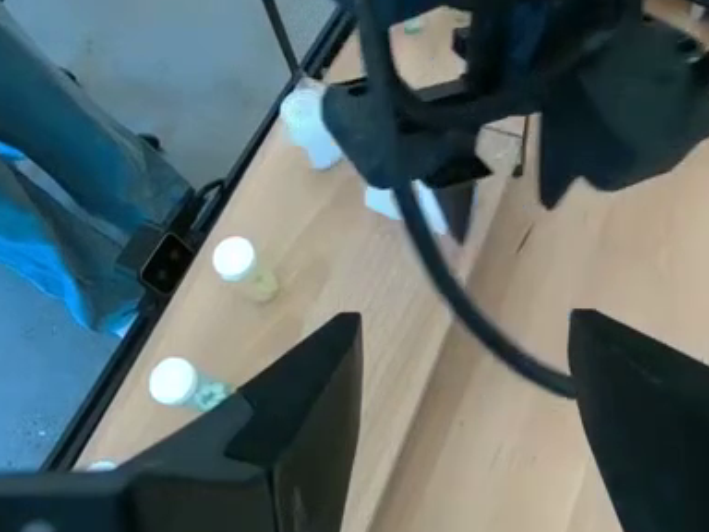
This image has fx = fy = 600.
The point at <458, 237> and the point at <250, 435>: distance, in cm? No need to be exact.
26 cm

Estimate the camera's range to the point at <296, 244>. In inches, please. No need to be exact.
18 in

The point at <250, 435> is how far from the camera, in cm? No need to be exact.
7 cm

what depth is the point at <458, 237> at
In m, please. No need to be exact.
0.31 m

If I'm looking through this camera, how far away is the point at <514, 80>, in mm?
236 mm

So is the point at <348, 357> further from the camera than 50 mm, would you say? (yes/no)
Yes

